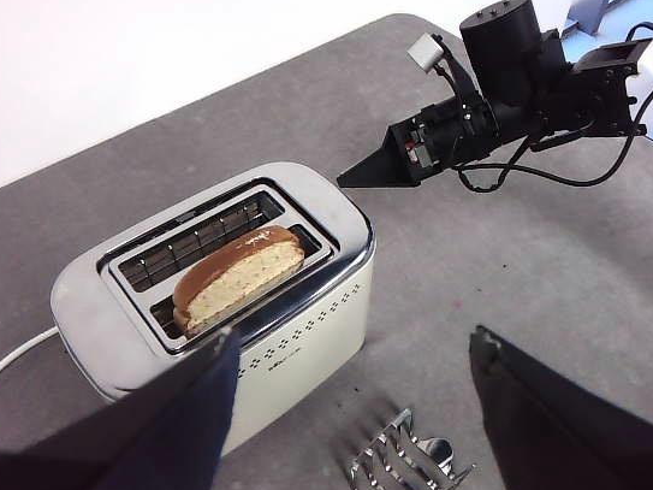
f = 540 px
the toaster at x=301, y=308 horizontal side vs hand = Left.
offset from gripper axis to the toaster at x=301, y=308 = 43 mm left; 130 mm down.
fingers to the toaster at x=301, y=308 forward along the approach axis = 263 mm.
